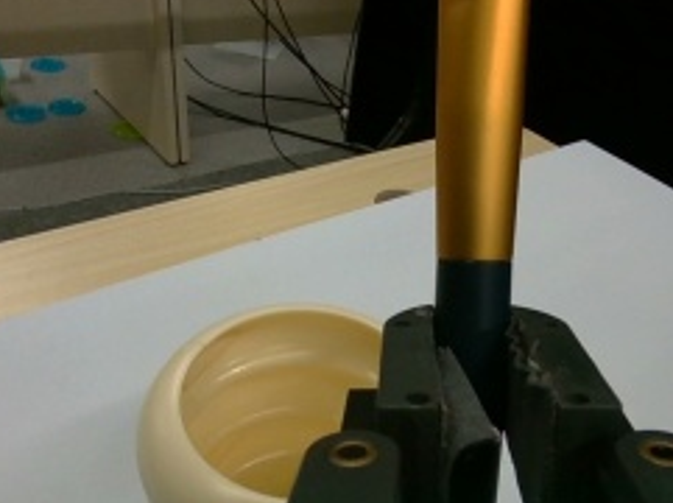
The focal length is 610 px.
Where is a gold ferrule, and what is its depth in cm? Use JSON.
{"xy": [467, 138], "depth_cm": 8.7}
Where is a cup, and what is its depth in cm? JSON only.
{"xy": [247, 398], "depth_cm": 23.8}
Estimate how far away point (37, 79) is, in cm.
198.9
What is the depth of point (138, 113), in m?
1.802
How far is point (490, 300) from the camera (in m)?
0.096
